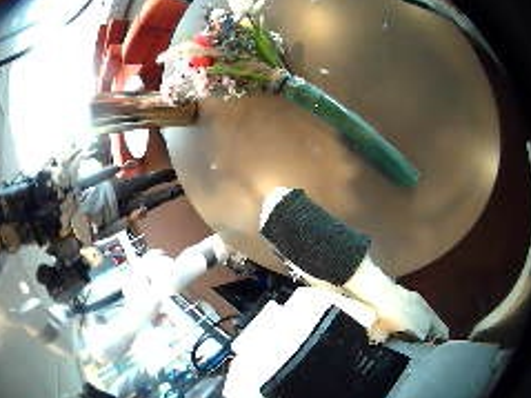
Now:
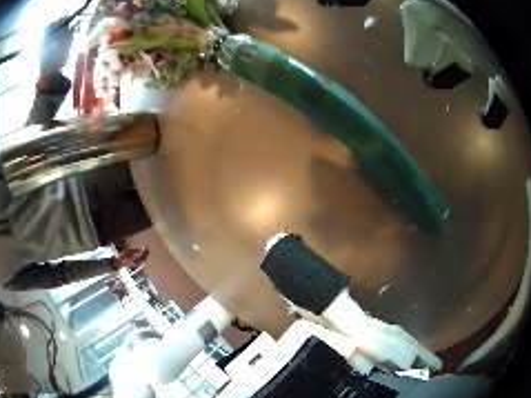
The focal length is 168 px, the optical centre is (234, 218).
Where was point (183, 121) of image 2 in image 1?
[220, 106]
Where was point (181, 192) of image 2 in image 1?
[207, 152]
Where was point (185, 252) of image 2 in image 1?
[202, 196]
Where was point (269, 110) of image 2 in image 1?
[265, 111]
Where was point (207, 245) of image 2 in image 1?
[220, 188]
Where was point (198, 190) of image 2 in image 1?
[220, 150]
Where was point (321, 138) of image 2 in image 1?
[287, 127]
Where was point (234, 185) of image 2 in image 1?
[242, 148]
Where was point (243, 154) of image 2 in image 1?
[249, 132]
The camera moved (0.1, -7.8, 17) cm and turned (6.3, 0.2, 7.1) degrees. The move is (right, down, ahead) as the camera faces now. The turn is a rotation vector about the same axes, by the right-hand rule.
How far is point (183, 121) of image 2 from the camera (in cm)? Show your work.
In image 1: (220, 106)
Lens distortion: too large to triangulate
Estimated depth ≈ 22.4 cm
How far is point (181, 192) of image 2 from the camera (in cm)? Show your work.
In image 1: (207, 152)
Lens distortion: small
Corrected for the turn = (207, 152) rotated by (-6.3, -0.2, -7.1) degrees = (201, 176)
Shift in x = 201 - 181 = 20 px
Pixels from centre = 201 - 234 = -33 px
Depth = (focal length × move right - pixels from centre × move ahead) / shift = (168 × 0.1 - (-33) × 17) / 20 = (16.8 - (-561)) / 20 = 577.8 / 20 = 28.9 cm
